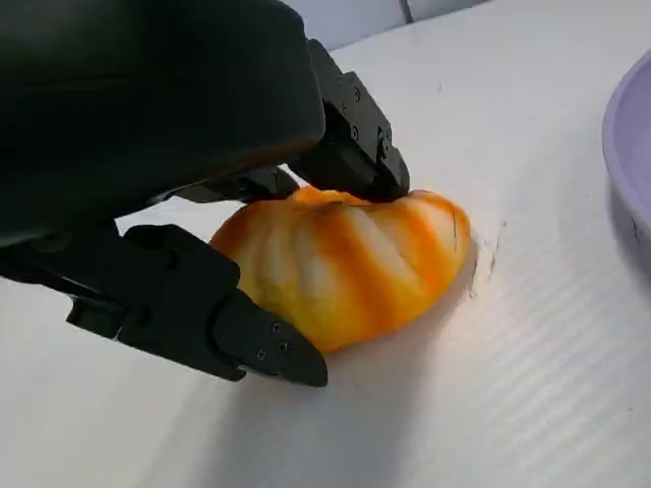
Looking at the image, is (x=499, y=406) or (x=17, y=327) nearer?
(x=499, y=406)

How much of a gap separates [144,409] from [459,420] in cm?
14.1

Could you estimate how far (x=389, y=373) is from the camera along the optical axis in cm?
13.6

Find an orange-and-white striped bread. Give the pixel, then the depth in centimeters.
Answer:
[346, 258], 12.7 centimeters

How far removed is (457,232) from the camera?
142 mm

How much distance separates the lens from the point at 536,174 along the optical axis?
0.534 feet

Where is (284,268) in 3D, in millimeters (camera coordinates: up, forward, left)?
(-7, 127, 15)

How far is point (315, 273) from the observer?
0.413 ft

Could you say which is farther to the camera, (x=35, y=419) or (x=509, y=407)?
(x=35, y=419)

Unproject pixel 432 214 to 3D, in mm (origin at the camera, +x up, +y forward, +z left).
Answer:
(11, 138, -35)

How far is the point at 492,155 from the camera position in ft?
0.597

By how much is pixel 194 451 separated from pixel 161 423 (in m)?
0.028

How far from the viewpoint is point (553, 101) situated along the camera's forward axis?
18.6 centimetres

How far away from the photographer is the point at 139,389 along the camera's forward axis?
192 millimetres

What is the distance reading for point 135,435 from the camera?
0.173 m

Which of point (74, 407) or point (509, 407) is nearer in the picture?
point (509, 407)

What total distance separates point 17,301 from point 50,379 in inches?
6.07

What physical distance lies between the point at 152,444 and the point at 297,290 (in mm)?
102
